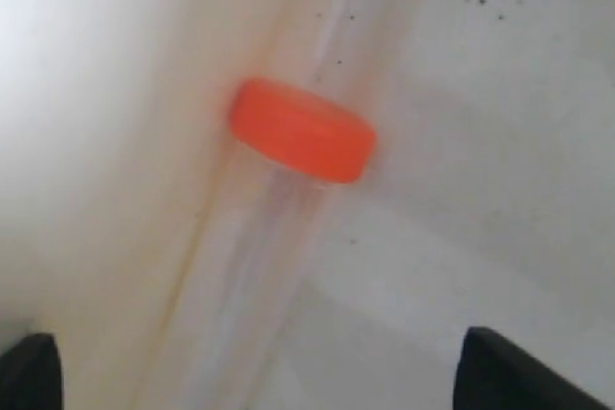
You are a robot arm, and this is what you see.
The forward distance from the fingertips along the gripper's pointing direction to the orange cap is 34 mm.
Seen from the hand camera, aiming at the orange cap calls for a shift up.
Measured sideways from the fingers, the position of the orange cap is 10 mm to the right.
